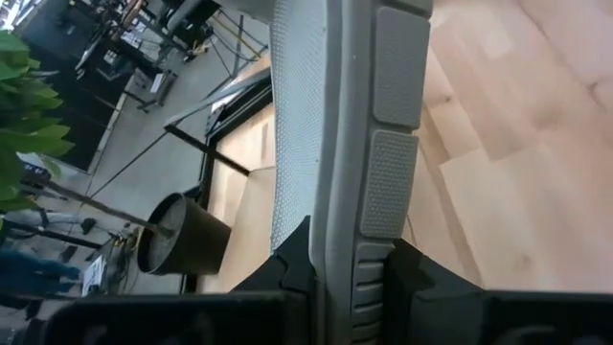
Which is nearest the camera out of point (184, 79) and point (536, 277)?

point (536, 277)

How far does point (14, 205) lie from the point of view of this shot, in cm? Roughly is fine. Digits only.

29

Estimate depth: point (554, 204). [cm] Roughly is fine. Digits only.

24

